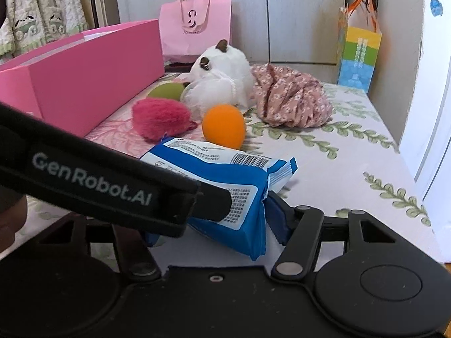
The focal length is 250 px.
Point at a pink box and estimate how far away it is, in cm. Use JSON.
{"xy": [72, 82], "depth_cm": 24.2}
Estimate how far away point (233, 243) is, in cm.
11.8
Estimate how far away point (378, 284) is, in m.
0.04
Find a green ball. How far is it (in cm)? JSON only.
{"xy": [171, 91], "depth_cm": 28.9}
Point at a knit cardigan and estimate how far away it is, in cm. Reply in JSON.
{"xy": [44, 7], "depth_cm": 88.4}
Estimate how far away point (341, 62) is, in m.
0.62
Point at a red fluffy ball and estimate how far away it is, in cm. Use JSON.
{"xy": [157, 118], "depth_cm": 23.3}
